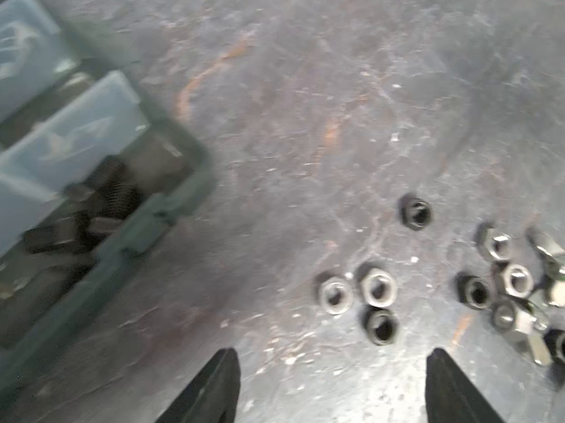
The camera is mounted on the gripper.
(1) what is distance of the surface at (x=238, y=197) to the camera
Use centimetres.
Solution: The camera is 22.3 cm from the surface at (x=238, y=197).
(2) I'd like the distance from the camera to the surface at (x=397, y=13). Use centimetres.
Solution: Maybe 26.5 cm.
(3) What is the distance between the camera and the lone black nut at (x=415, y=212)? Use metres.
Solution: It's roughly 0.221 m from the lens.
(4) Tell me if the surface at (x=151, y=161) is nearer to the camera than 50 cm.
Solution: Yes
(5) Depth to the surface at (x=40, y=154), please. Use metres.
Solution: Estimated at 0.173 m.
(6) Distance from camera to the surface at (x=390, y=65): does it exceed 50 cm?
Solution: No
